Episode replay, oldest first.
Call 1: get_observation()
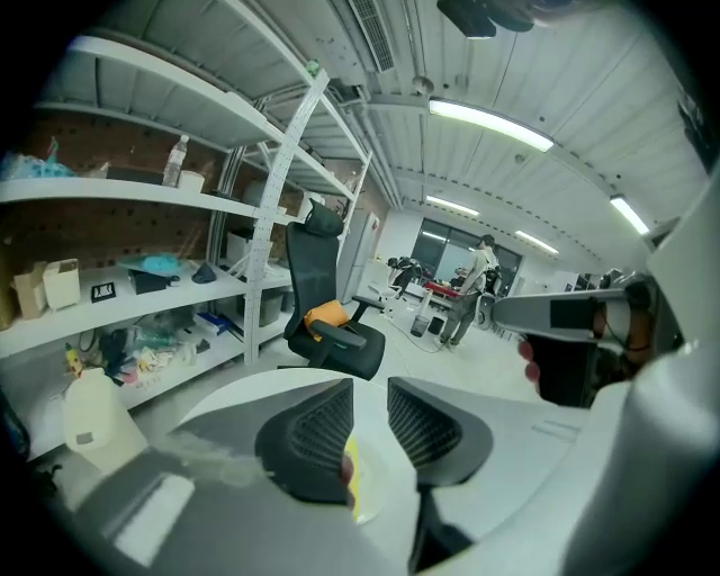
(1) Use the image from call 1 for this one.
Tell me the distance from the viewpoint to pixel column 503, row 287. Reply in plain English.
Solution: Somewhere near 13.6 feet.
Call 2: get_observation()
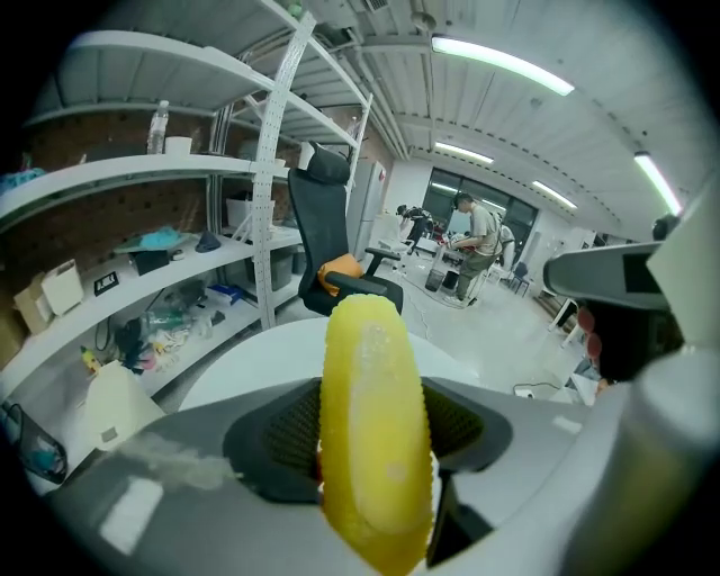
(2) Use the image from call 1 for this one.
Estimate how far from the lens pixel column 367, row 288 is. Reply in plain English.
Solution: 9.5 feet or so.
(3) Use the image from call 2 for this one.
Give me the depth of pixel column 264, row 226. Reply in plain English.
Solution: The depth is 2.6 feet.
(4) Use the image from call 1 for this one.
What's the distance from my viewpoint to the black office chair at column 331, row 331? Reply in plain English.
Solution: I'd estimate 2.1 feet.
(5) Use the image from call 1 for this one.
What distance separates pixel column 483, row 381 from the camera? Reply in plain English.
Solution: 5.2 feet, roughly.
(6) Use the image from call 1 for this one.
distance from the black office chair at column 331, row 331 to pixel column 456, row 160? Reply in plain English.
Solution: Looks like 9.9 feet.
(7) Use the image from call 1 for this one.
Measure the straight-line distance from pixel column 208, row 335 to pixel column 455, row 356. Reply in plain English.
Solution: About 8.5 feet.
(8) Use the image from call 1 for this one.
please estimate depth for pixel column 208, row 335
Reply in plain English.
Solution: 2.7 feet, roughly.
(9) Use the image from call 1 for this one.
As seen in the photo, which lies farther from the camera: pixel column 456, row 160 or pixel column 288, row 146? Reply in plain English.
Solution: My answer is pixel column 456, row 160.
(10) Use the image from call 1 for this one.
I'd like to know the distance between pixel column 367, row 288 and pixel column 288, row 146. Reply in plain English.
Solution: Estimated: 7.8 feet.
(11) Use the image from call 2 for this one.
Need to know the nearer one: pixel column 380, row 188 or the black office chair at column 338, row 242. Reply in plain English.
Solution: The black office chair at column 338, row 242 sits closer.
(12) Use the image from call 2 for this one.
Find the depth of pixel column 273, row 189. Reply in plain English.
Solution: The camera is 4.4 feet from pixel column 273, row 189.
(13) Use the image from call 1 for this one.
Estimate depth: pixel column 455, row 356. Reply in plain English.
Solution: That's 6.7 feet.
